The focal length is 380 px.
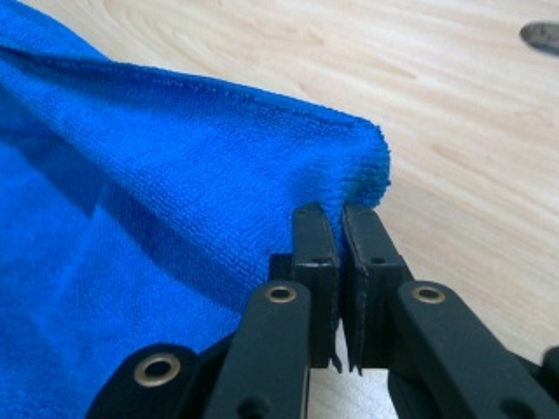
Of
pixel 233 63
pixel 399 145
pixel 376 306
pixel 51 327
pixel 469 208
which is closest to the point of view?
pixel 376 306

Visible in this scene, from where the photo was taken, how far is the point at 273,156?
0.13m

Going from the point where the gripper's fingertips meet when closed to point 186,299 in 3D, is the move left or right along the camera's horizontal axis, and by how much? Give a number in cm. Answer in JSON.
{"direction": "left", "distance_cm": 4.9}

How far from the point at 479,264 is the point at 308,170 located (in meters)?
0.10

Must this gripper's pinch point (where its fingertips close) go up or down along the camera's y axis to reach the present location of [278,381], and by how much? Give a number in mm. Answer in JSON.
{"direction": "down", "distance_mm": 16}

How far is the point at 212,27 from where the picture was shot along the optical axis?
0.29m

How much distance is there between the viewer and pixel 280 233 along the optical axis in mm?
107

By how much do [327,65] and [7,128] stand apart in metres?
0.19

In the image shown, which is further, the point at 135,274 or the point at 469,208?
the point at 469,208

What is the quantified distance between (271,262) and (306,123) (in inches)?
2.09

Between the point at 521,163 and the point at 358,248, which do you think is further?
the point at 521,163

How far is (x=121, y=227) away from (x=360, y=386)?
0.386 feet

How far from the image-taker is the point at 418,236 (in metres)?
0.17

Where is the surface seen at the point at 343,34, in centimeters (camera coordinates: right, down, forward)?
(4.7, -13.0, 27.7)

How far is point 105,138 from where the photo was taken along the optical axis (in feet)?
0.53

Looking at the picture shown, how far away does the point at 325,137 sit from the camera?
0.384 feet

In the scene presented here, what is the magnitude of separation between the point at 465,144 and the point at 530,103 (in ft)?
0.20

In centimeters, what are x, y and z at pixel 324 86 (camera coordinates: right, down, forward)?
(2.9, -7.8, 23.9)

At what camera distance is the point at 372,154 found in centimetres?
11.0

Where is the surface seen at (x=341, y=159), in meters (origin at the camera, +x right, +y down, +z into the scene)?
(0.018, -0.014, 0.110)

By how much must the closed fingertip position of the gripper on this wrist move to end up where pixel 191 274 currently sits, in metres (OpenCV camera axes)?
(-0.048, 0.019, 0.037)

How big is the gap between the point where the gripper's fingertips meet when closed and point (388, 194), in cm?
8.4

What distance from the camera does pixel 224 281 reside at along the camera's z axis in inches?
5.62

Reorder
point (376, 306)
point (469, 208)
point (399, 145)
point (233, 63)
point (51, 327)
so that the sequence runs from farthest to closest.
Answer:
point (233, 63)
point (399, 145)
point (469, 208)
point (51, 327)
point (376, 306)

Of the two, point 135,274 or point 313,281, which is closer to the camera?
point 313,281

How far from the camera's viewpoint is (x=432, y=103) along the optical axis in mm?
225
